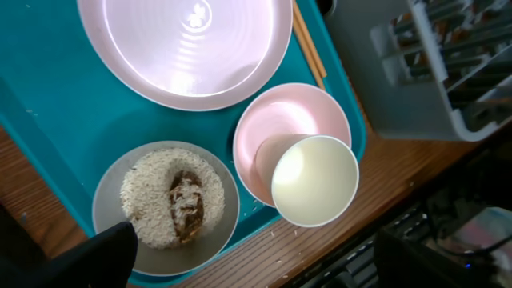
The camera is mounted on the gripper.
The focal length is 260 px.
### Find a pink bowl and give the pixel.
(280, 120)

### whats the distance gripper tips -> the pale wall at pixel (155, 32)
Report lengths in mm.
not visible

